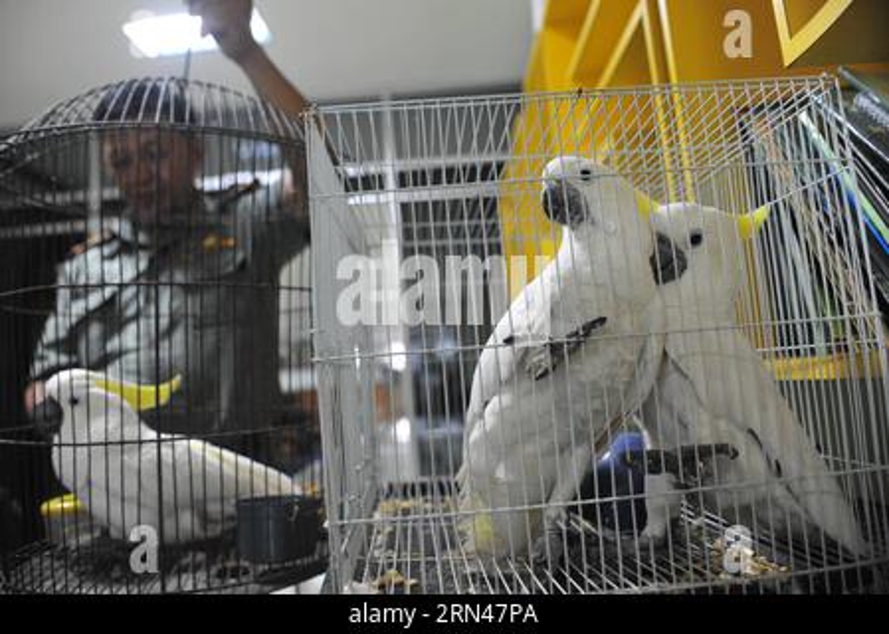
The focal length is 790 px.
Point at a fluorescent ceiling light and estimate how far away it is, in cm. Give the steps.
Location: (181, 34)
Endpoints: (127, 36), (270, 32)
Size in the image = sqrt((270 - 127)^2 + (36 - 32)^2) = 143 px
Physical size ≈ 60.0 cm
Distance from the camera = focal length * physical size / size in the image = 790 * 60.0 / 143 = 331.5 cm
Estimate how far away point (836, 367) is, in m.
2.12
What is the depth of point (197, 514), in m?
2.61
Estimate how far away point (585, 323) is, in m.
2.06
